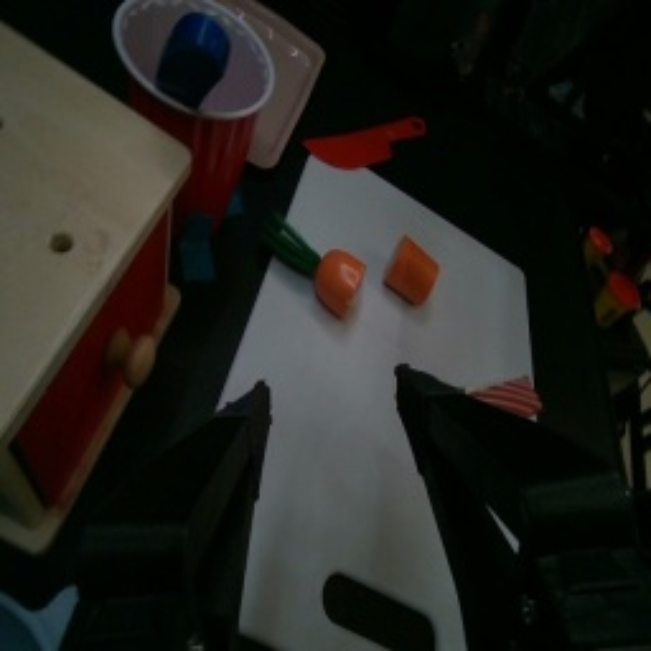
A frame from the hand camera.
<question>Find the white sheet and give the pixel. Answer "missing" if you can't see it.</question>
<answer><382, 433></answer>
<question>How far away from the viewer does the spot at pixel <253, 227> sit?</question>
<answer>About 34.5 cm from the camera.</answer>
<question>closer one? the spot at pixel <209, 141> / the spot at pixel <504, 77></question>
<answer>The nearer one is the spot at pixel <209, 141>.</answer>
